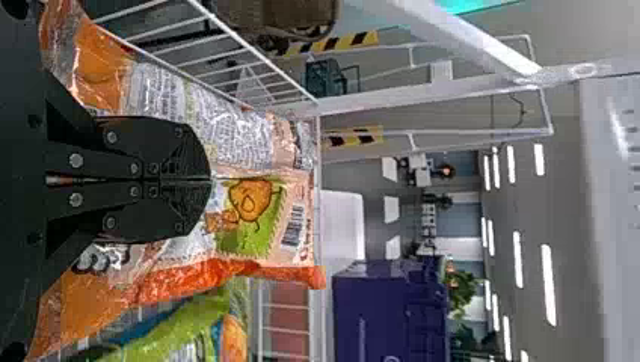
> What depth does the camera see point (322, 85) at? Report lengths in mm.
Its depth is about 1820 mm.
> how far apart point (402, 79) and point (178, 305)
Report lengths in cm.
Close to 190.6 cm.
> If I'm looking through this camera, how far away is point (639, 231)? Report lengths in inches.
Its depth is about 10.3 in.
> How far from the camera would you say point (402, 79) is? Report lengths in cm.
It's roughly 193.3 cm from the lens.
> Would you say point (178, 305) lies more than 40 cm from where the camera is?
Nope
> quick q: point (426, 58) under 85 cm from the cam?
Nope
